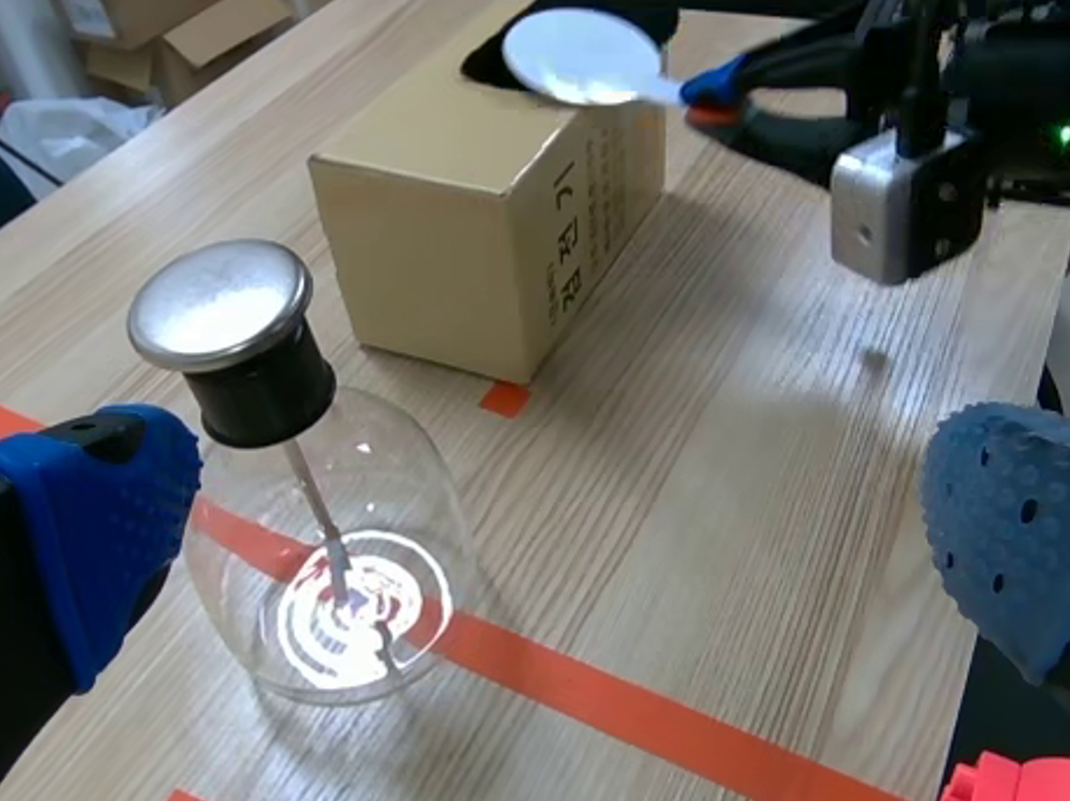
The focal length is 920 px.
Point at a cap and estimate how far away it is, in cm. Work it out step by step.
Location: (218, 318)
Opposite edges: (180, 259), (317, 419)
Apparent size = sqrt((317 - 180)^2 + (419 - 259)^2) = 211 px
Actual size ≈ 5.7 cm
Depth = focal length * actual size / apparent size = 920 * 5.7 / 211 = 24.9 cm
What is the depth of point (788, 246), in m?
0.466
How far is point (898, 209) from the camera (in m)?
0.294
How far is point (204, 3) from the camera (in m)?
2.161
